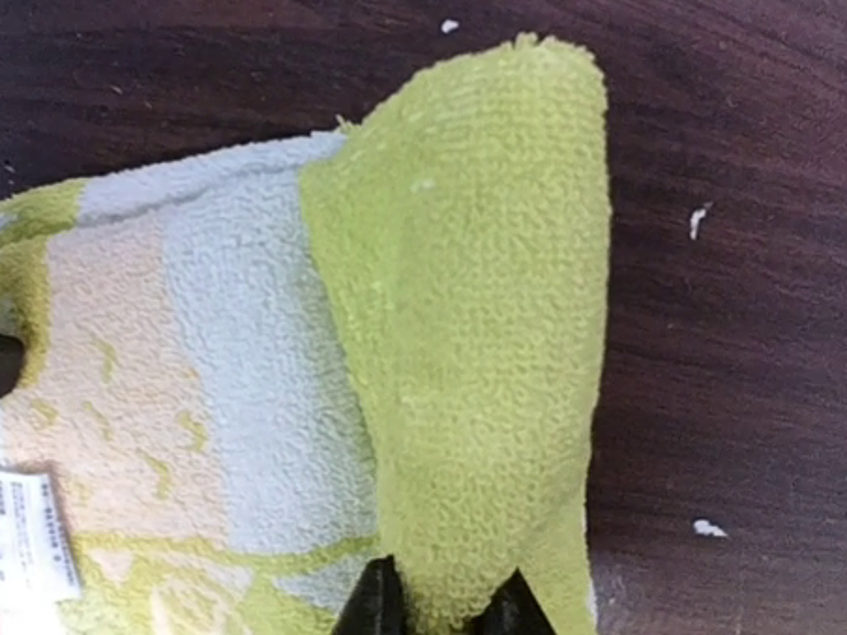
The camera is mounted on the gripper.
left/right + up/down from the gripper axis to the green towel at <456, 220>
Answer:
In the gripper frame, pointing the fingers straight at the green towel at <456, 220> calls for a shift of 0.1 cm to the right and 5.8 cm up.
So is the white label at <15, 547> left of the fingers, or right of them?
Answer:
From what I can see, left.
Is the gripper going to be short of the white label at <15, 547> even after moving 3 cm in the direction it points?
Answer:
No.
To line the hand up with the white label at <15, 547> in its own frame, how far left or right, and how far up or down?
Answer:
Move the gripper 9.8 cm to the left and 2.3 cm down.
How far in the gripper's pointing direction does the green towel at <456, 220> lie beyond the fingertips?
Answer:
Still 1.1 cm.
